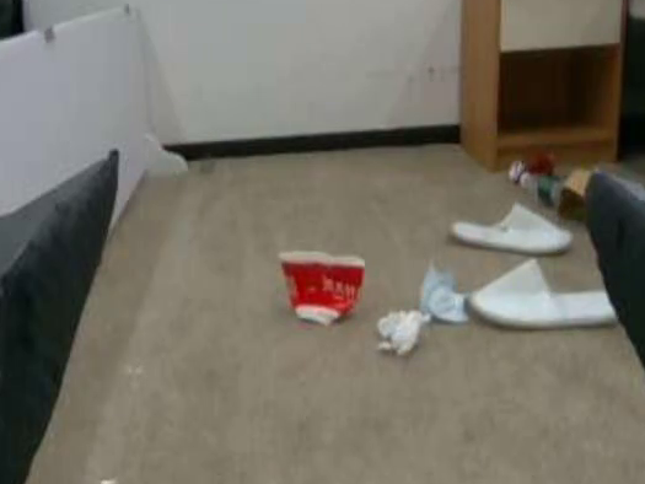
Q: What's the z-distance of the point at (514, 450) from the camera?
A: It's about 2.8 ft away.
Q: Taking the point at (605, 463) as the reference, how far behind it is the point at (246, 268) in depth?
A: 1.7 ft.
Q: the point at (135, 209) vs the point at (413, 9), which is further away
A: The farther one is the point at (413, 9).
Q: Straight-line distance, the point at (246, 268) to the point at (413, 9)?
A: About 3.4 ft.
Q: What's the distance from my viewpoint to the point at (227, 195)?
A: It's about 5.7 ft away.
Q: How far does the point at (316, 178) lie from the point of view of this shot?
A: It's 6.0 ft away.
